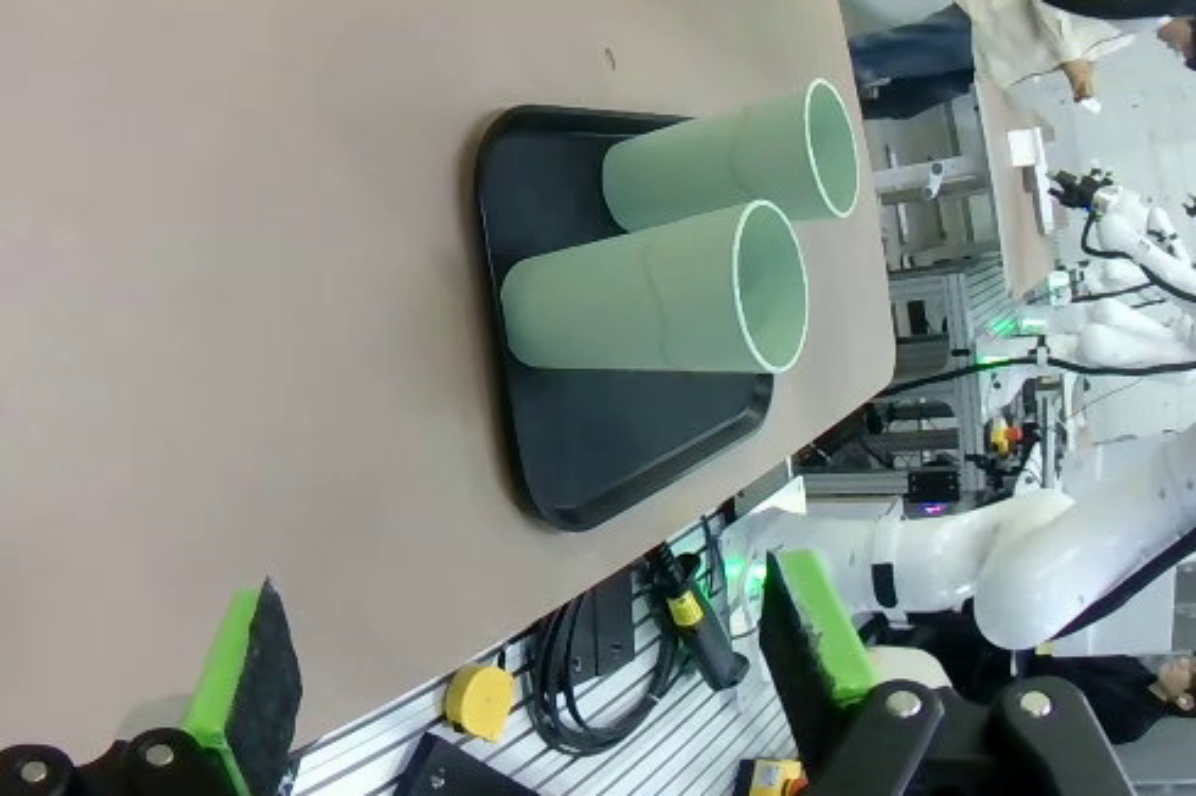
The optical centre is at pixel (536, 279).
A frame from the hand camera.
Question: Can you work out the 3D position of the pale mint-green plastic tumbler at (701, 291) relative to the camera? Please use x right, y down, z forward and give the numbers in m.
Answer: [0.079, 0.009, 0.409]

